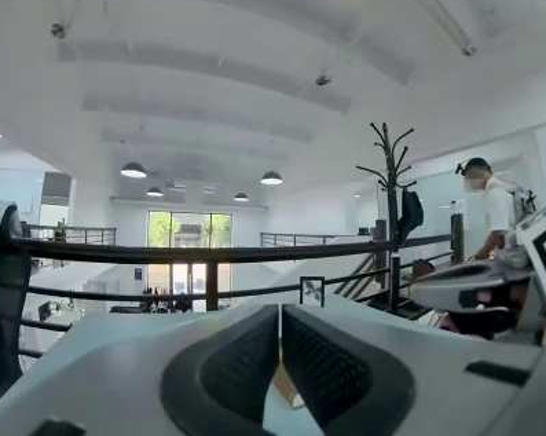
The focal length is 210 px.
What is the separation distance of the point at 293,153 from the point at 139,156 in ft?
14.633

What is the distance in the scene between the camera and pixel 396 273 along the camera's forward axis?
1025 millimetres

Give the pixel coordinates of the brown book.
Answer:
(279, 383)

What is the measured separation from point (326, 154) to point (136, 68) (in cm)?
431.8

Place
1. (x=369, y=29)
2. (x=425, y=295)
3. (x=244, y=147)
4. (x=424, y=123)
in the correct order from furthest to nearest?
(x=244, y=147)
(x=424, y=123)
(x=369, y=29)
(x=425, y=295)

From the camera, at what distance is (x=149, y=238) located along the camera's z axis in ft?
20.694

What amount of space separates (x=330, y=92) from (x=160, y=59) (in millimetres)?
3092

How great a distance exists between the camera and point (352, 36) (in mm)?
2064

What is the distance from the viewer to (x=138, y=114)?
361.8 cm

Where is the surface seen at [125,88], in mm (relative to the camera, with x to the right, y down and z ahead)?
(-2840, -2417, 3030)

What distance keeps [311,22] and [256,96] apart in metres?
1.918

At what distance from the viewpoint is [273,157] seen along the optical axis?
19.621ft

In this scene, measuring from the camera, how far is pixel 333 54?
2548 mm

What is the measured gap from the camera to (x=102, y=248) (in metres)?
0.794

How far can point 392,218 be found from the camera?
1.050 metres

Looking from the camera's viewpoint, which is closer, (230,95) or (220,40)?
(220,40)

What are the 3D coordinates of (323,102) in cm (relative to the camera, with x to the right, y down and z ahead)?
(102.1, -230.7, 370.1)

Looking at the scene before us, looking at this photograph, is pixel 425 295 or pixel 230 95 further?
pixel 230 95
